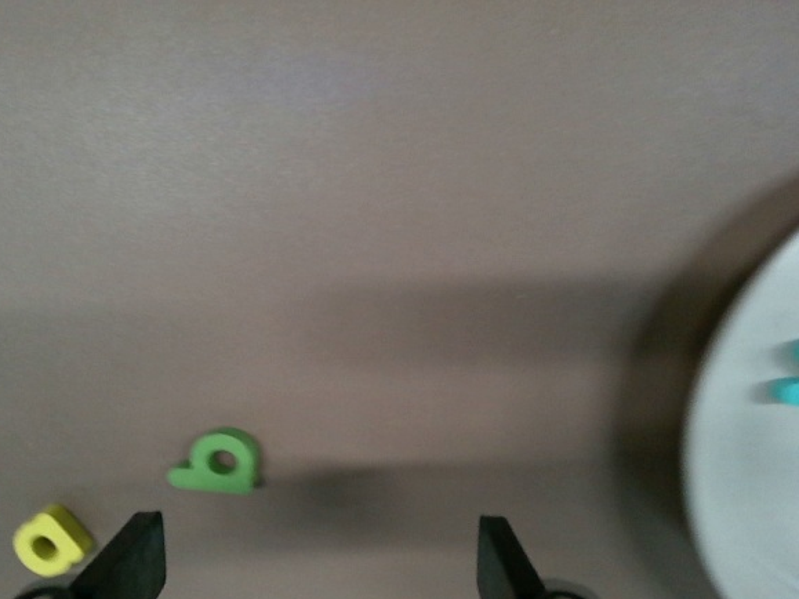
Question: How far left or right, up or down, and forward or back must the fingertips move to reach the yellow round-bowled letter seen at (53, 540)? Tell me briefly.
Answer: Travel 111 mm left, 28 mm down and 44 mm forward.

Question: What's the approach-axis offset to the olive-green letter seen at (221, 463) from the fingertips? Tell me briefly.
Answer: About 44 mm, forward only.

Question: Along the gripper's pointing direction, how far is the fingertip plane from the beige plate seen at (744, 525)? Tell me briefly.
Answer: Around 22 mm to go.

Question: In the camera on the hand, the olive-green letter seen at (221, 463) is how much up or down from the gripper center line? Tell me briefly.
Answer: 4 mm up relative to the gripper axis.

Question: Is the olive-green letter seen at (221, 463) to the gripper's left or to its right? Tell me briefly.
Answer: Easy: left.

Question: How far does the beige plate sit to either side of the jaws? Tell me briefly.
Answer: Roughly 147 mm right.

